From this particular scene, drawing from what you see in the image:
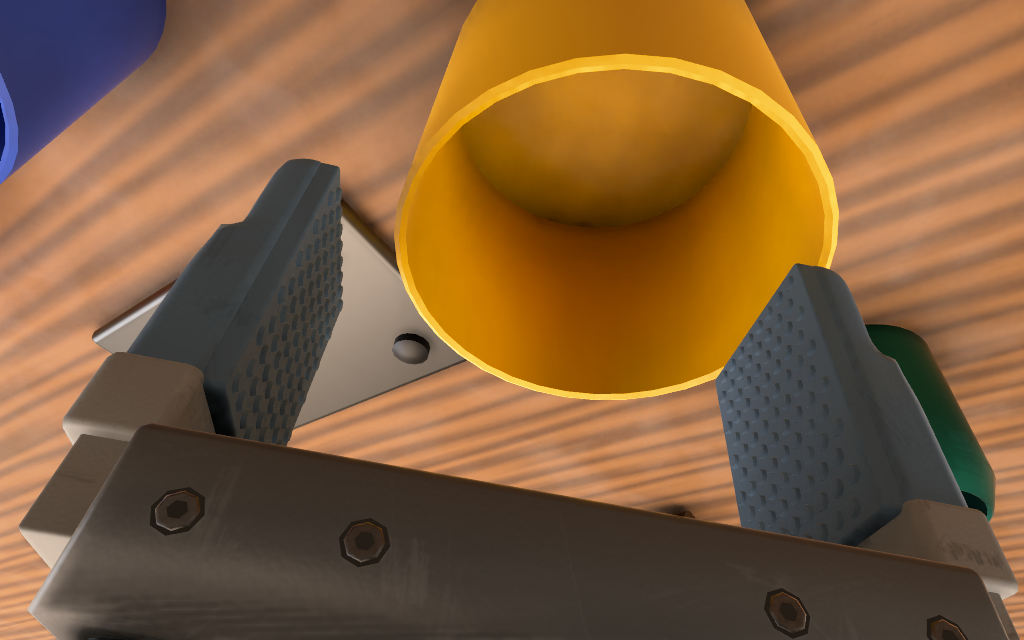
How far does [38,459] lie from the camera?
39.3 centimetres

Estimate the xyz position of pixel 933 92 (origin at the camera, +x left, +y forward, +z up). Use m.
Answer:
(-0.125, 0.186, 0.068)

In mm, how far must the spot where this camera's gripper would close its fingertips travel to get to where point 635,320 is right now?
66

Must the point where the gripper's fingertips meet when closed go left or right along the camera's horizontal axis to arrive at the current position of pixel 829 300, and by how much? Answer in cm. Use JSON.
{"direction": "right", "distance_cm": 4.9}

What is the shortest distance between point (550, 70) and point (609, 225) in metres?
0.12

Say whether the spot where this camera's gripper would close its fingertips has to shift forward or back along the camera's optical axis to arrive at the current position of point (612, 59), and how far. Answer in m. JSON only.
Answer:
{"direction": "back", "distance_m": 0.024}

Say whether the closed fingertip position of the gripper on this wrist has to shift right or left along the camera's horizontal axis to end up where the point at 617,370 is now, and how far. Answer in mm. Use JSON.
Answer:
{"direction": "right", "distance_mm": 22}

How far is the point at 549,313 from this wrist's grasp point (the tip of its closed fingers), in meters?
0.06

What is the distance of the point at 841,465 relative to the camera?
0.312 feet

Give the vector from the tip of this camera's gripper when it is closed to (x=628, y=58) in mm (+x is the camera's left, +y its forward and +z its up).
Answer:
(-12, -24, 38)

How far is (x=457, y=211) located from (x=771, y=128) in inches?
3.55

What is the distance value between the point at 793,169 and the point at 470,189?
0.10 metres

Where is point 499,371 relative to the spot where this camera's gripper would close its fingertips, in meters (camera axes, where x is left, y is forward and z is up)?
(0.012, 0.038, -0.021)

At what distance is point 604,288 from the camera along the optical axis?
7.98 inches

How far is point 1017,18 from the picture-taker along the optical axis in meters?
0.17

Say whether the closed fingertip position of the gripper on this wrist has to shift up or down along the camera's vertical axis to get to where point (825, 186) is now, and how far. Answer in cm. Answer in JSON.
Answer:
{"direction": "up", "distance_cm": 1.9}

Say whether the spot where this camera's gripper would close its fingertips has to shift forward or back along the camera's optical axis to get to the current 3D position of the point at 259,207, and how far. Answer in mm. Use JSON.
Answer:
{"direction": "back", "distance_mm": 29}

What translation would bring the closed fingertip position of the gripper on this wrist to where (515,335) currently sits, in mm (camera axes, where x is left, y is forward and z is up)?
(7, 50, -12)

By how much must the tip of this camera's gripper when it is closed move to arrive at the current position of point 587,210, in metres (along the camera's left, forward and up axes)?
(-0.018, 0.090, 0.032)

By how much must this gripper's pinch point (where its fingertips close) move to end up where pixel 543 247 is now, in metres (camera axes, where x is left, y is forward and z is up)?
(-0.003, 0.083, 0.018)
